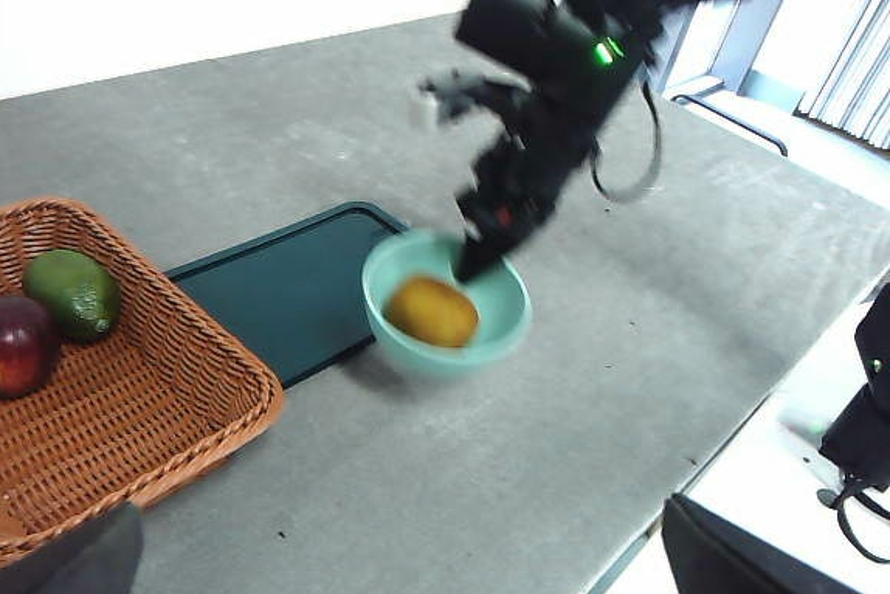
<question>If this photo were flipped vertically, would the green fruit at 75,292 appear on the left or right side of the gripper?</question>
<answer>Left.</answer>
<question>For the shortest reach from an image edge to the green fruit at 75,292, should the arm enter from the right or left edge?</question>
<answer>Left.</answer>
